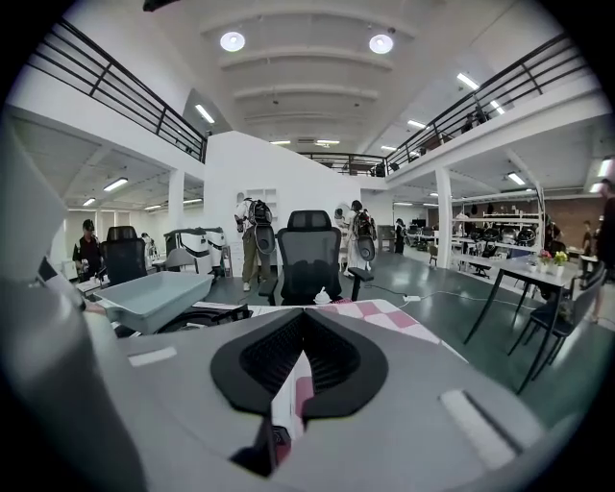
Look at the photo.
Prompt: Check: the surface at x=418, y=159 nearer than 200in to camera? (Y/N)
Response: Y

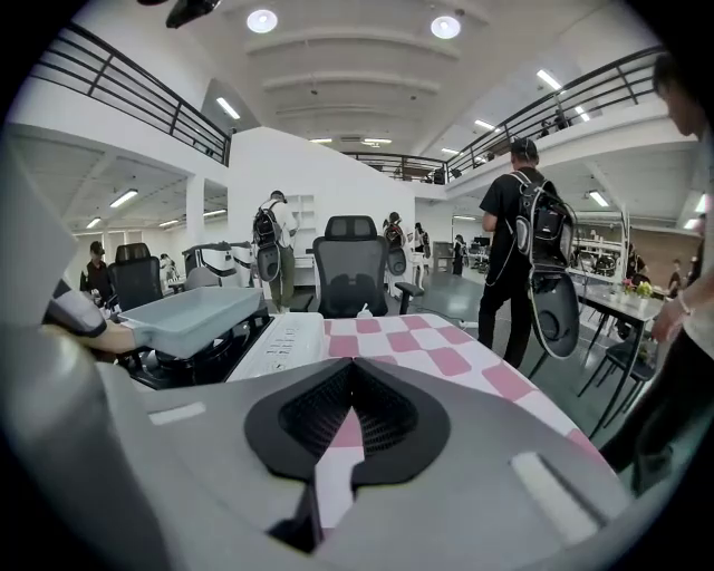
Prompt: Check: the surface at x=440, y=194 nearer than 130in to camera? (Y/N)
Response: N

